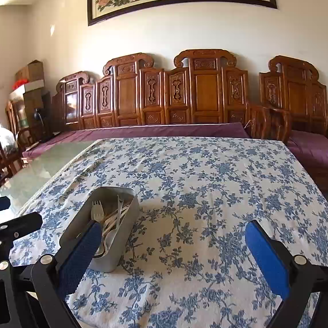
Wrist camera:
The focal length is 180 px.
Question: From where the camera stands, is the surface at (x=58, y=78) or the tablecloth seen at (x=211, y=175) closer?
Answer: the tablecloth seen at (x=211, y=175)

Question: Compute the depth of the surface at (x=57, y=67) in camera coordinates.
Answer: 1.617 metres

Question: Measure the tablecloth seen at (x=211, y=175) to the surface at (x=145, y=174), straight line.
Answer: 0.211 metres

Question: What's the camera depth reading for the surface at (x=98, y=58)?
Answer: 1.486 metres

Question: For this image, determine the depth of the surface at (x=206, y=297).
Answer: 0.223 metres

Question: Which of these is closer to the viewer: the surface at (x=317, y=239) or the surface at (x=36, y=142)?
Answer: the surface at (x=317, y=239)

